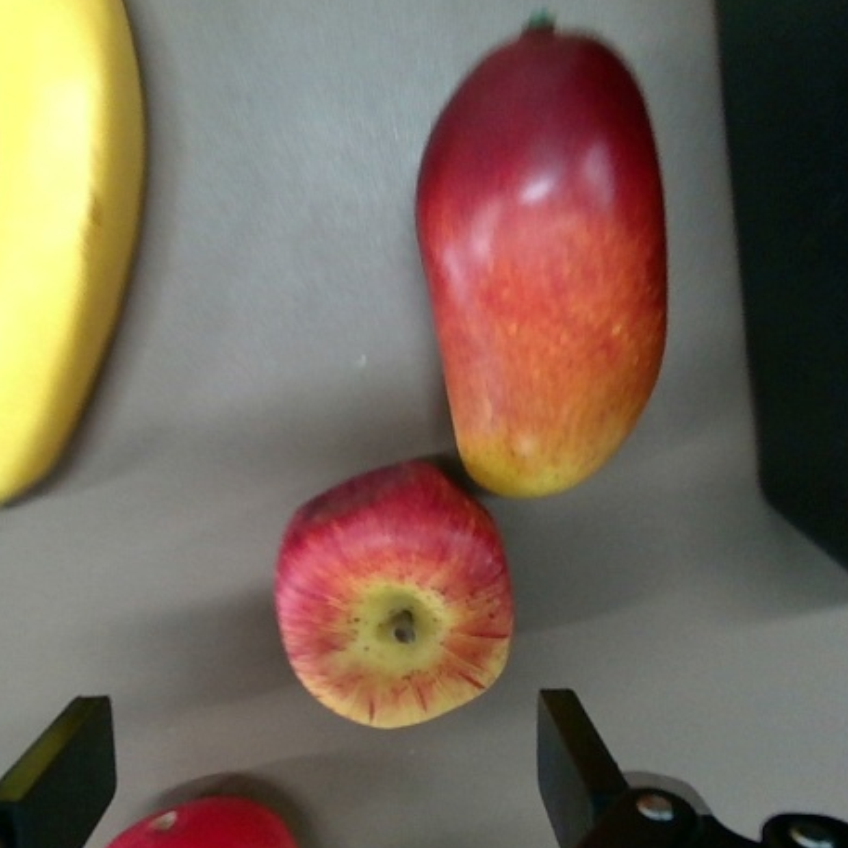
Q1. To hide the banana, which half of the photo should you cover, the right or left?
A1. left

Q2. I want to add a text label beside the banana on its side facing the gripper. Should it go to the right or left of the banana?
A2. right

